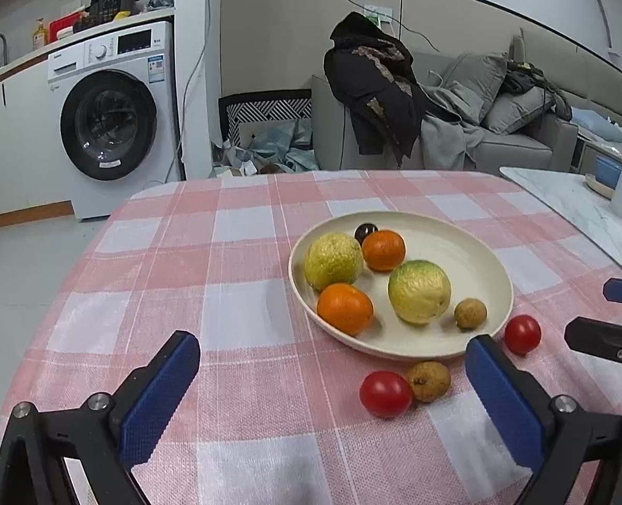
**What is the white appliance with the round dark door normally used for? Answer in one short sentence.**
It is used for washing clothes.

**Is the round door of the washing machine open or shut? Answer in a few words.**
It is shut.

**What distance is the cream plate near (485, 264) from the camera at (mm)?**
330 millimeters

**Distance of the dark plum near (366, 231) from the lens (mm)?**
364 millimeters

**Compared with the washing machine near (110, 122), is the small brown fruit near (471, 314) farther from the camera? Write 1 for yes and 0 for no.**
0

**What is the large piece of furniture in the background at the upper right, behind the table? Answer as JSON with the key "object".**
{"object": "sofa"}

